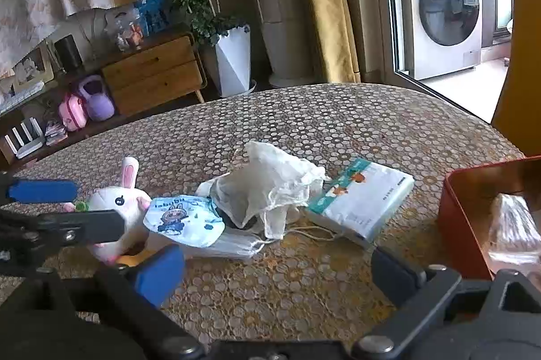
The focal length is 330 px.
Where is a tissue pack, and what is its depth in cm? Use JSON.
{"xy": [362, 198], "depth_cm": 37.2}
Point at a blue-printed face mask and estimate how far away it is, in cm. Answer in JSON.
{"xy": [184, 220], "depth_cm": 35.2}
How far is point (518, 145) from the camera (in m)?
0.62
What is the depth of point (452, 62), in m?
1.70
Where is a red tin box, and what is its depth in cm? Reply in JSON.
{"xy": [482, 220], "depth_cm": 32.3}
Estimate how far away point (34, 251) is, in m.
0.12
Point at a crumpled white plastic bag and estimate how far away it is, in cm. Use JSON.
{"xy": [273, 185], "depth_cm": 37.2}
